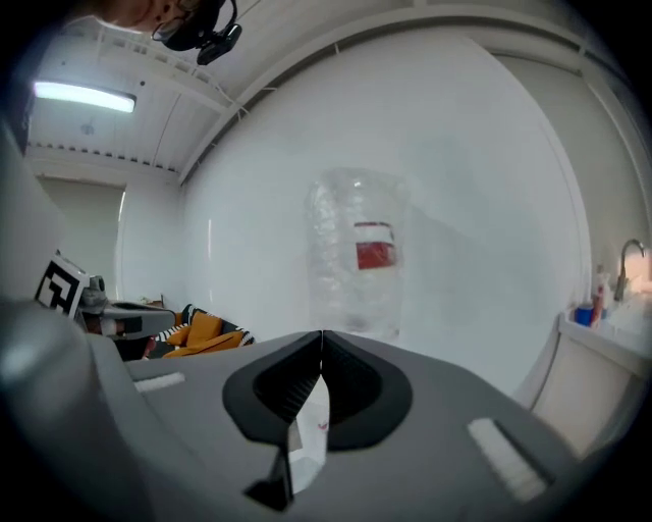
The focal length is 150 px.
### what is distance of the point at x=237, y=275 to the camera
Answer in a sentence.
The depth is 1.073m.

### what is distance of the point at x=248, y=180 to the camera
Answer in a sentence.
The depth is 1.063m.

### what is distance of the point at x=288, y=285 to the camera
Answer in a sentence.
The depth is 0.821m.

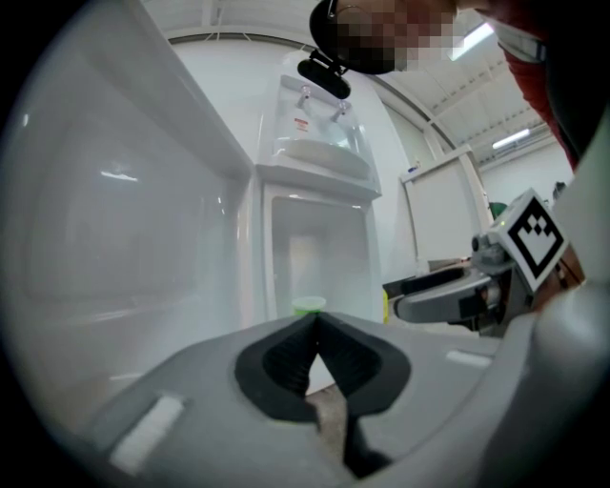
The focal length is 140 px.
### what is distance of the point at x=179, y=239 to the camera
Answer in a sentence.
The depth is 0.104m.

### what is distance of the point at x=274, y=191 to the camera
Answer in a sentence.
The depth is 0.239m.

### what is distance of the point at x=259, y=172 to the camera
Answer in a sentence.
The depth is 0.206m.

